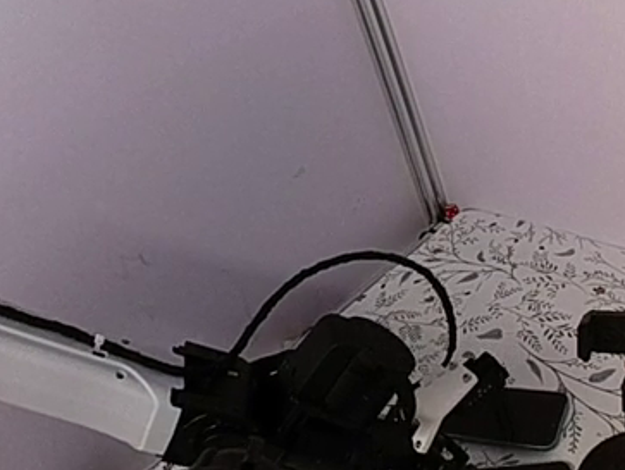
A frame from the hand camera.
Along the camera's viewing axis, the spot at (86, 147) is 26 inches out.
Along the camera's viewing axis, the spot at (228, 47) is 28 inches out.
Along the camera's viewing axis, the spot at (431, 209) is 38 inches out.
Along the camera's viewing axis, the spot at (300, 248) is 33 inches out.
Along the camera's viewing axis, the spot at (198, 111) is 28 inches out.
